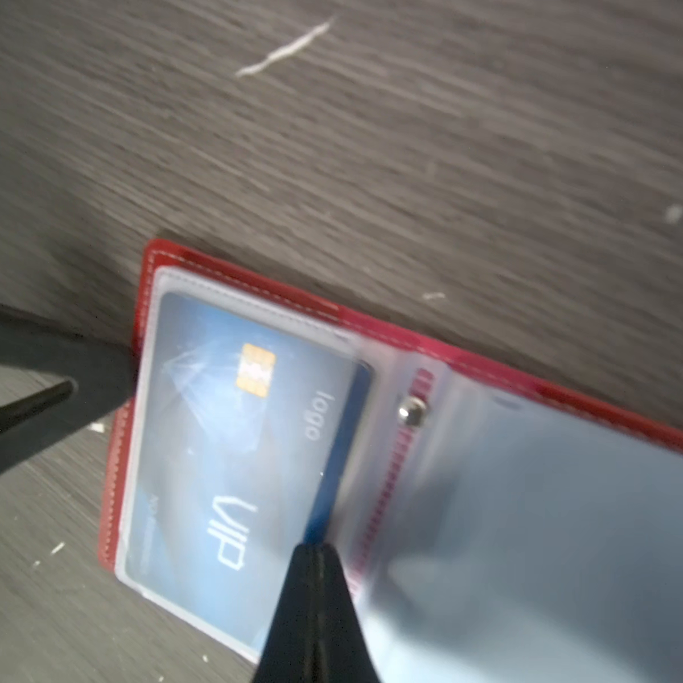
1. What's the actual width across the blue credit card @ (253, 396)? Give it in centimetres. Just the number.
5.4
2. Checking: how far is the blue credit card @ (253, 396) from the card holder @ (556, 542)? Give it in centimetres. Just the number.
7.1
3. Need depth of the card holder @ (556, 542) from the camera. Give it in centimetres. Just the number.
7.9
